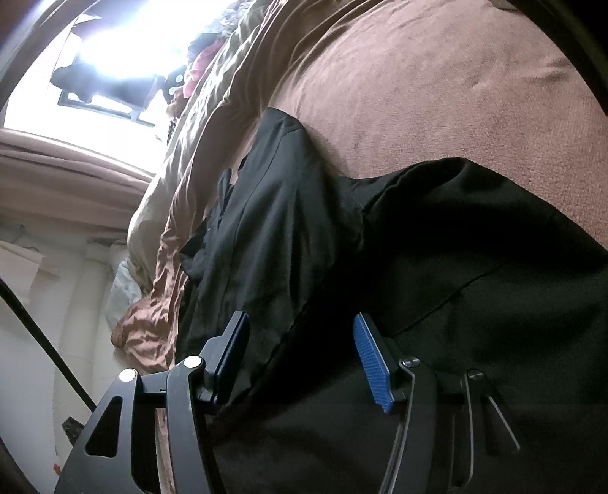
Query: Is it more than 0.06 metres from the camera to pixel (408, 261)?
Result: yep
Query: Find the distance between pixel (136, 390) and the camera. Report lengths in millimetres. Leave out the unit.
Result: 57
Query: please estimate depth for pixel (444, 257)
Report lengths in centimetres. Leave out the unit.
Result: 11.0
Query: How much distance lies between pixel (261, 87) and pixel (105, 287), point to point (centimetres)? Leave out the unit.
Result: 147.9
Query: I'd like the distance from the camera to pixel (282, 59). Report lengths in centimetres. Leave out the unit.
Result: 38.6
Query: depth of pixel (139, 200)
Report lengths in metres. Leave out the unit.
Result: 1.173
